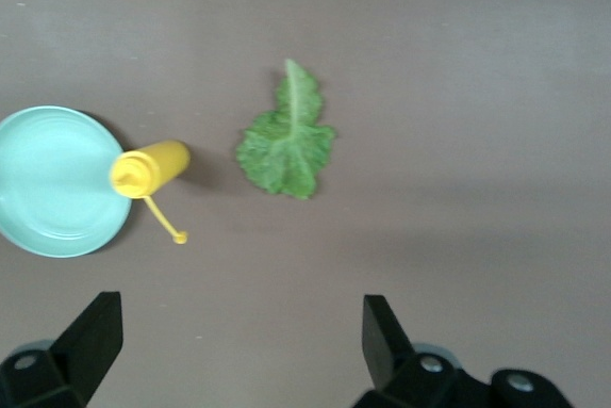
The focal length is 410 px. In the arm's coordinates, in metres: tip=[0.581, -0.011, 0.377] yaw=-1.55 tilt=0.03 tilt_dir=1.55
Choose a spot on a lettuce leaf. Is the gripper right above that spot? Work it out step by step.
Lettuce leaf: pixel (283, 151)
Where the gripper would land: (271, 168)
Error right in the picture: about 0.015 m
Error up in the picture: about 0.021 m
Picture right, in the arm's axes = (cos(yaw), sin(yaw)) = (cos(-1.55), sin(-1.55)) = (0.021, -1.000)
Picture up, in the arm's axes = (-sin(yaw), cos(yaw)) = (1.000, 0.021)
Move = error right * picture right + error up * picture up = 0.015 * (0.021, -1.000) + 0.021 * (1.000, 0.021) = (0.021, -0.015) m
New position = tip + move = (0.581, -0.011) + (0.021, -0.015) = (0.602, -0.026) m
Length of the move = sqrt(0.021^2 + (-0.015)^2) = 0.026 m
Lined up (within 0.02 m)? 0.026 >= 0.02, so no
